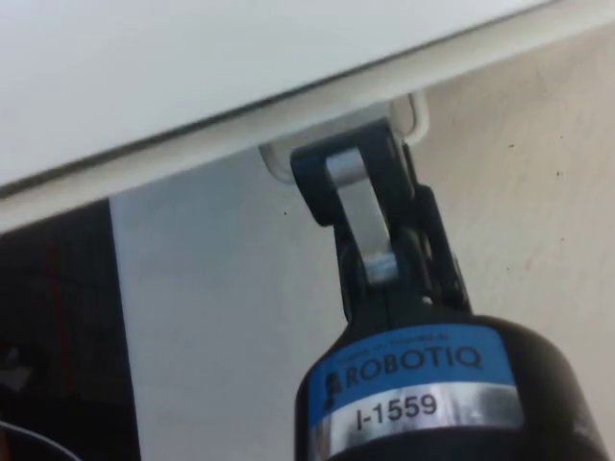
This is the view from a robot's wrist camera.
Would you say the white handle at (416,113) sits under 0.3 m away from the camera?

no

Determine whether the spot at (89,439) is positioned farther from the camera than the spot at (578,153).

yes

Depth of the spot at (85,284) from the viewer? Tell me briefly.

Around 1.559 m.

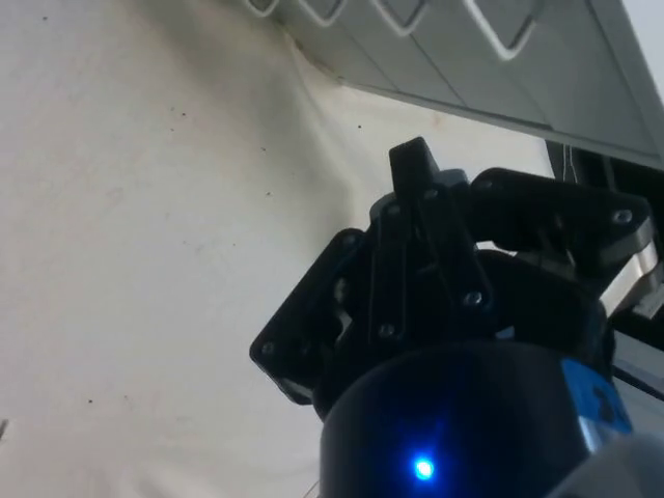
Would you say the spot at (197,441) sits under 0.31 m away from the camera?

no

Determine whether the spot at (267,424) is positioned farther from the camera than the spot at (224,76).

yes

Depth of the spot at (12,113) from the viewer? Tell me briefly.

Around 0.466 m.

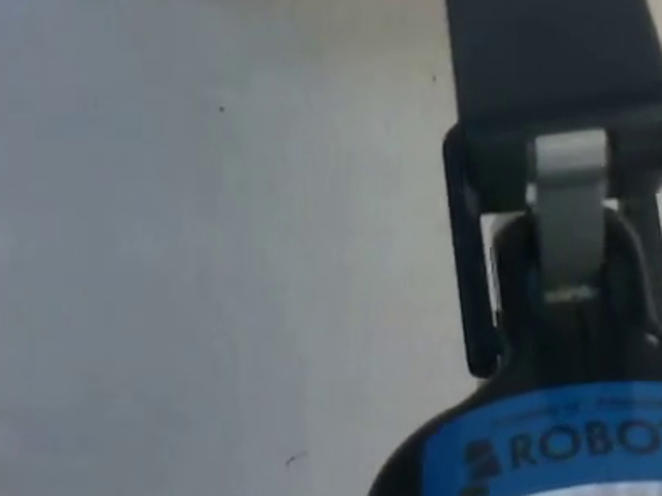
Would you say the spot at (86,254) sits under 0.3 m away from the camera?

no

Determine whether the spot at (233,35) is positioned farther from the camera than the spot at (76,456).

no

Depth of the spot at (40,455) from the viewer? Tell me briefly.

Around 0.644 m.

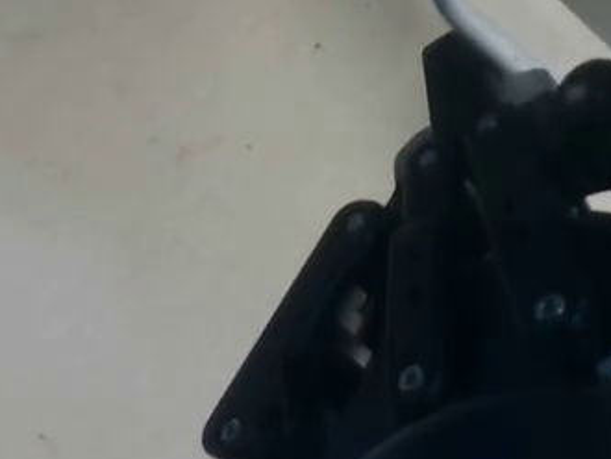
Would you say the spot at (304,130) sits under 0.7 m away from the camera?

yes

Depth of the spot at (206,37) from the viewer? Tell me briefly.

Around 0.534 m.

